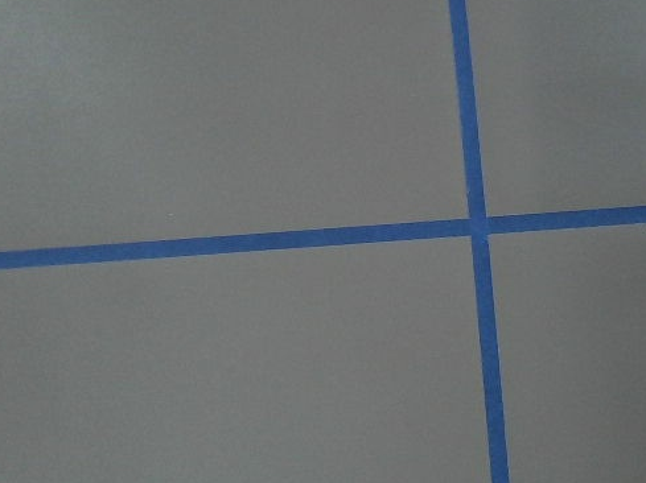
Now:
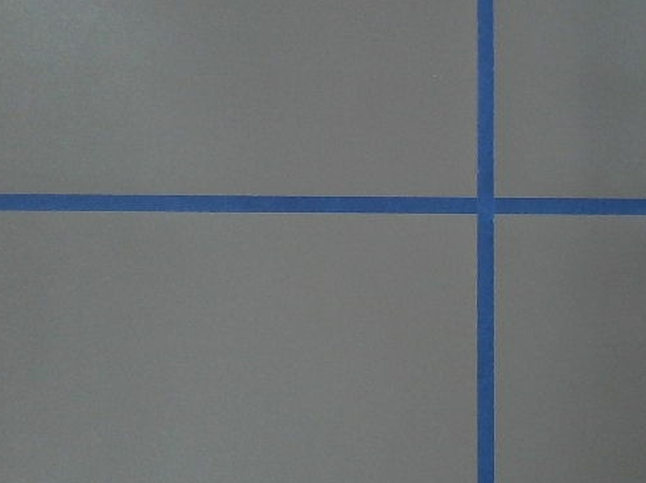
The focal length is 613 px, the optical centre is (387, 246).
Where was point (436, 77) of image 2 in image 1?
[415, 96]
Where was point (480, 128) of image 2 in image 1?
[465, 146]
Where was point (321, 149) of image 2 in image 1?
[300, 181]
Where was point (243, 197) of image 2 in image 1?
[222, 238]
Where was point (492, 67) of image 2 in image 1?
[472, 81]
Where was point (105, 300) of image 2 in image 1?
[81, 361]
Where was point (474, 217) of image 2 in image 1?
[468, 238]
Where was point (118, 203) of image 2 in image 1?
[88, 257]
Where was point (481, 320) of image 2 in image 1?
[484, 347]
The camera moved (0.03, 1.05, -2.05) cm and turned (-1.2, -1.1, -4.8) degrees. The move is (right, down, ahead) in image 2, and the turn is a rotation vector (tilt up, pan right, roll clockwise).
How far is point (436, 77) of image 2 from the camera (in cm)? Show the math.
Same point in image 1: (415, 96)
Lens distortion: small
Corrected for the turn = (415, 96) rotated by (1.2, 1.1, 4.8) degrees = (440, 86)
Disparity in y = 86 - 77 = 9 px, too small to triangulate
Depth ~ 37.1 cm
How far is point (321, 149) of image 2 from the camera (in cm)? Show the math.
Same point in image 1: (300, 181)
Lens distortion: small
Corrected for the turn = (300, 181) rotated by (1.2, 1.1, 4.8) degrees = (318, 162)
Disparity in y = 162 - 149 = 13 px
Pixels from centre = 162 - 246 = -84 px
Depth = (focal length * move down - pixels from centre * move ahead) / disparity = (613 * 1.05 - (-84) * (-2.05)) / 13 = (643.65 - 172.2) / 13 = 471.45 / 13 = 36.3 cm
